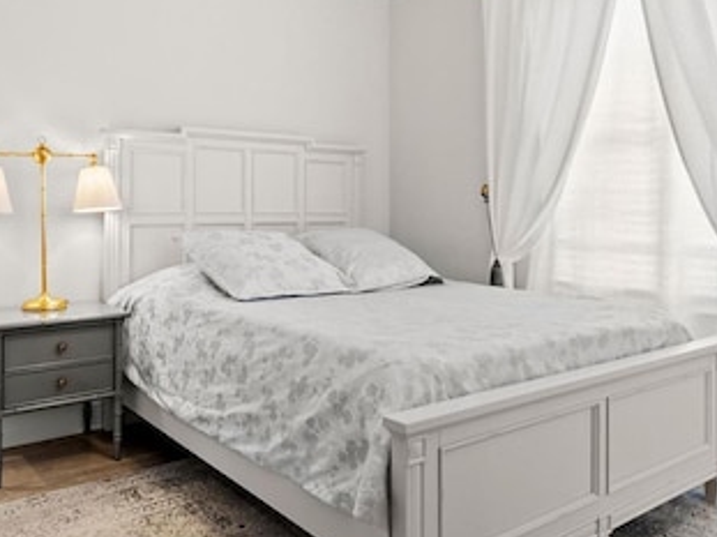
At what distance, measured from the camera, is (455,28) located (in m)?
4.24

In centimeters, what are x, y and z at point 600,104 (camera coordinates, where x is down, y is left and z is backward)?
(-84, -122, -350)

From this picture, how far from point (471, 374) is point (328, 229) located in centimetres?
226

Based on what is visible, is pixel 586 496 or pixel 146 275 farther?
pixel 146 275

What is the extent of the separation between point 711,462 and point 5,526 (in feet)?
8.62

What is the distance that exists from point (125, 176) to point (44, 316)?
882 mm

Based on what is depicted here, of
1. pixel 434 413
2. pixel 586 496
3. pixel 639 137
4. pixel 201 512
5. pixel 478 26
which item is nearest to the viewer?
pixel 434 413

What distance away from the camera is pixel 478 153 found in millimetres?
4170

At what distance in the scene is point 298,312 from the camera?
8.78ft

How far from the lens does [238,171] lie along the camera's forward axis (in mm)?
3990

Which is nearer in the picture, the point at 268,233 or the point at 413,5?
the point at 268,233

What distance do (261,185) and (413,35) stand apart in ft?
4.91

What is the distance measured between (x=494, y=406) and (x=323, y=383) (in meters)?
0.49

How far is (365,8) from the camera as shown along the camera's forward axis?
4589 millimetres

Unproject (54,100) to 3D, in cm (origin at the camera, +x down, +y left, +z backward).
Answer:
(-85, 154, -334)

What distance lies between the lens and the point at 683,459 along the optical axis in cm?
263

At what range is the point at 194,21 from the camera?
3.81 metres

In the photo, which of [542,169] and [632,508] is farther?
[542,169]

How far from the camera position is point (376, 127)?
4725 mm

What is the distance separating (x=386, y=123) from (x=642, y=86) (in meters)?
1.85

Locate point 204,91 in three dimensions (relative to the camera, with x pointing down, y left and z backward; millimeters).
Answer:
(-1035, 899, -3877)

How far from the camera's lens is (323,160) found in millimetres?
4408

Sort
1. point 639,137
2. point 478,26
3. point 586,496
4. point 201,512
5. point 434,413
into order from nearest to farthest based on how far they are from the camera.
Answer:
point 434,413, point 586,496, point 201,512, point 639,137, point 478,26
